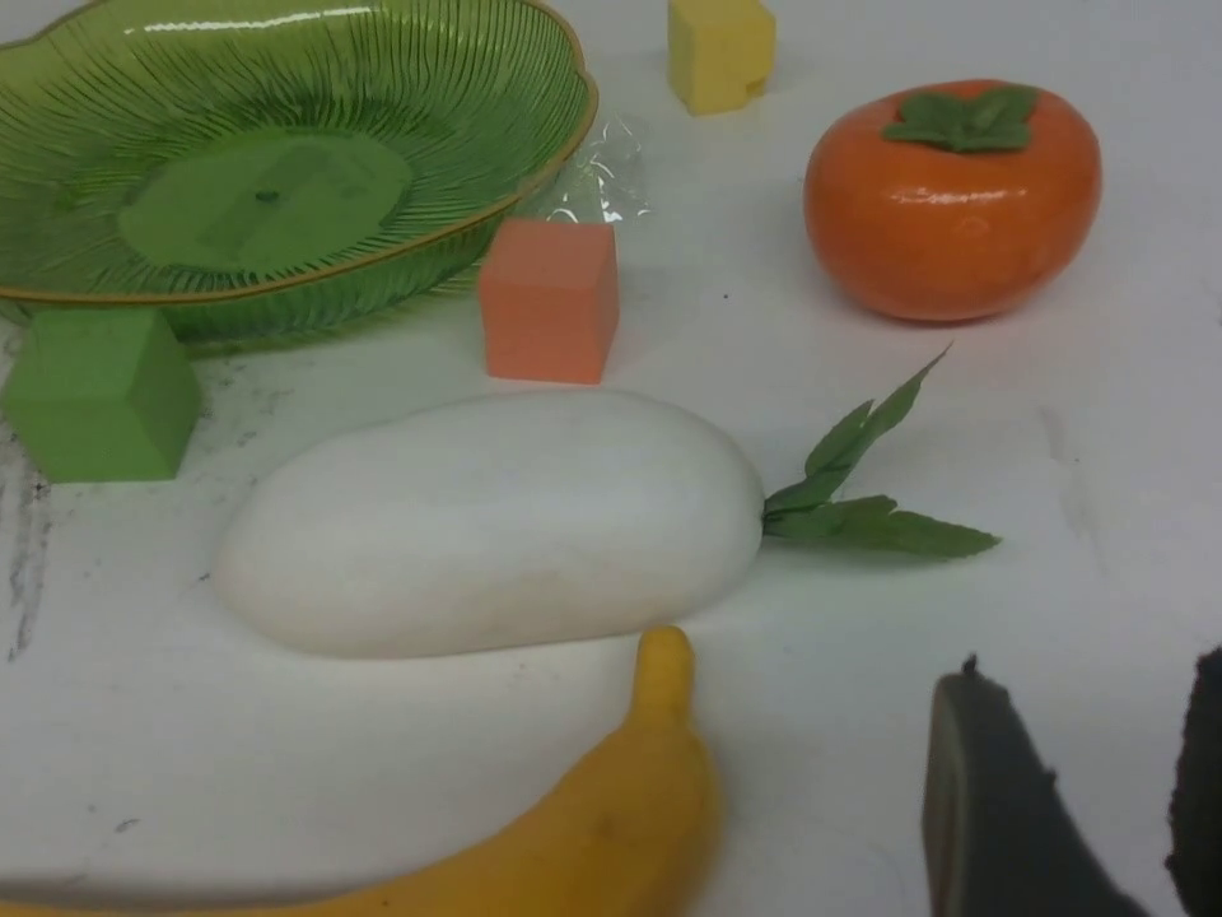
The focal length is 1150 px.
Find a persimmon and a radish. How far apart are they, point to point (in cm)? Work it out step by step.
Persimmon: at (954, 196), depth ≈ 32.6 cm
Radish: at (494, 521), depth ≈ 25.9 cm
Offset in the image plane ≈ 15.0 cm
Depth offset = 32.6 - 25.9 = 6.7 cm
Total distance = √(offset in the image plane² + depth offset²) = √(15.0² + 6.7²) = 16.4 cm
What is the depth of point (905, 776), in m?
0.25
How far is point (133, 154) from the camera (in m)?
0.45
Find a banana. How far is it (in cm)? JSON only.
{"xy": [570, 841], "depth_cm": 21.8}
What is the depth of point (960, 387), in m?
0.35
